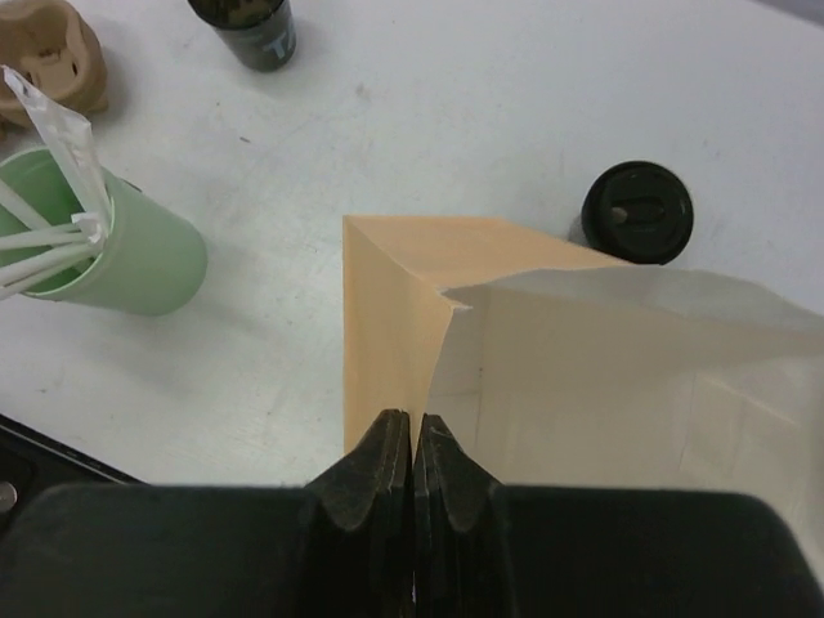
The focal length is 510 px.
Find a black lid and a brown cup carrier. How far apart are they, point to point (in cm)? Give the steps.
Black lid: at (636, 215), depth ≈ 39.4 cm
Brown cup carrier: at (46, 41), depth ≈ 47.2 cm
Difference in the image plane ≈ 54.9 cm
Depth difference = 47.2 - 39.4 = 7.8 cm
Distance = √(difference in the image plane² + depth difference²) = √(54.9² + 7.8²) = 55.5 cm
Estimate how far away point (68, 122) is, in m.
0.32
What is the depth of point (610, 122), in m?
0.50
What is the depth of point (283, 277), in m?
0.50
